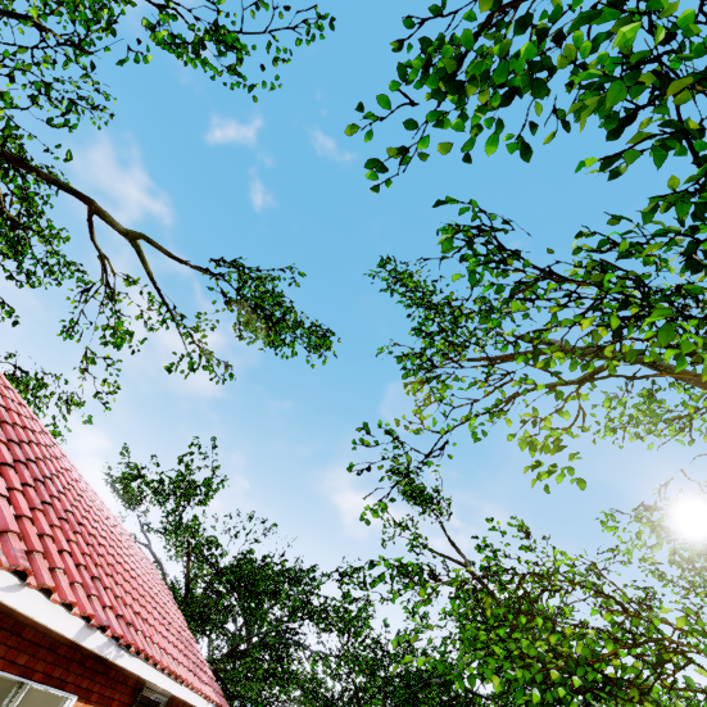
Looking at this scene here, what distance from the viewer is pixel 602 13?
2.00 meters

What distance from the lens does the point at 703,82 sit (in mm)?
2797

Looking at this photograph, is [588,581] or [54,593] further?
[588,581]

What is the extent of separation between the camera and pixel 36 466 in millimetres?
6723

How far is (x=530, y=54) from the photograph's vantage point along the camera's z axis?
8.17 feet

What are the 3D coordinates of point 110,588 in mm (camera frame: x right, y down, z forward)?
(-4263, 4128, 6729)

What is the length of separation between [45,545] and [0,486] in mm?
1080

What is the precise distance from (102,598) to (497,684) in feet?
19.0

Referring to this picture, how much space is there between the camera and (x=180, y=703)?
10.3 m

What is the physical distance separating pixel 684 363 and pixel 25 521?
6970 millimetres

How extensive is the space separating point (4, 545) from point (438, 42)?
6292 millimetres

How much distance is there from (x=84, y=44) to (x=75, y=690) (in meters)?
10.9

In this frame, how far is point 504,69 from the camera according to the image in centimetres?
238

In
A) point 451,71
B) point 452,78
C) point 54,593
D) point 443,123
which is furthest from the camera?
point 54,593

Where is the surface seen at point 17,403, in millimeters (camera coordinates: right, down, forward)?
(-7118, 1080, 8231)

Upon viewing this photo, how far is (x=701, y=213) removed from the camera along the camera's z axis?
270 cm

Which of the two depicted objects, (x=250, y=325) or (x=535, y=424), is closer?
(x=535, y=424)

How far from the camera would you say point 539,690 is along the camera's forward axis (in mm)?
4248

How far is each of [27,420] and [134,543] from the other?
24.7 ft

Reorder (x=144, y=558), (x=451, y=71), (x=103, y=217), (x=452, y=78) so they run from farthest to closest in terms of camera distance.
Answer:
(x=144, y=558) → (x=103, y=217) → (x=452, y=78) → (x=451, y=71)

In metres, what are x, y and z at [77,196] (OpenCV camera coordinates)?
(-7.18, -4.01, 10.50)

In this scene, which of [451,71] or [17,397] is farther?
[17,397]

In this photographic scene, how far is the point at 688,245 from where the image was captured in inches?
106
